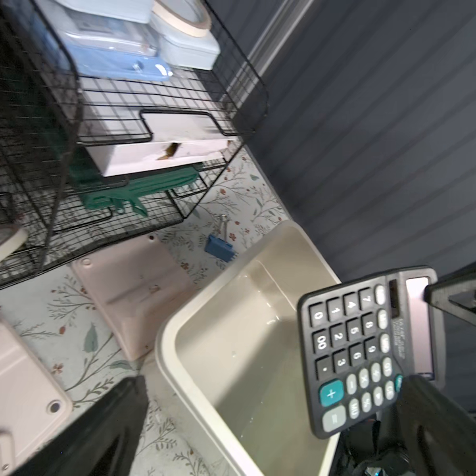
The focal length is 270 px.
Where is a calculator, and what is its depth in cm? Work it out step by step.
Pixel: (371, 329)
Edges: (361, 278), (382, 408)
Span in the image = sqrt((382 - 361)**2 + (408 - 278)**2) = 132 px
True span ~ 10.9 cm
Depth = focal length * true span / span in the image = 270 * 10.9 / 132 = 22.3 cm
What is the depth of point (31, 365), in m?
0.26
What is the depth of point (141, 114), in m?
0.24
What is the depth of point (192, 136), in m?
0.30
